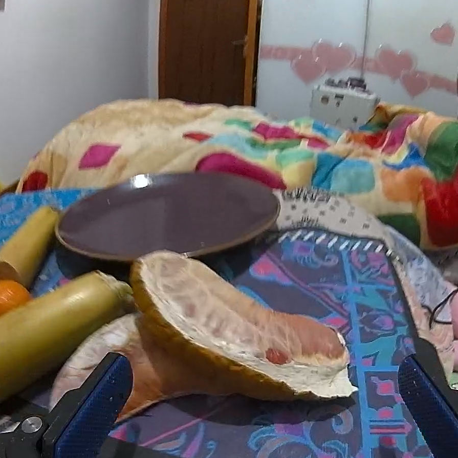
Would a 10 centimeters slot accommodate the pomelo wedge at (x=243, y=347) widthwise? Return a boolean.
true

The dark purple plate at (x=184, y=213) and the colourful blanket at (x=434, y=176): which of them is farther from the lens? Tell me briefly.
The colourful blanket, it's more distant.

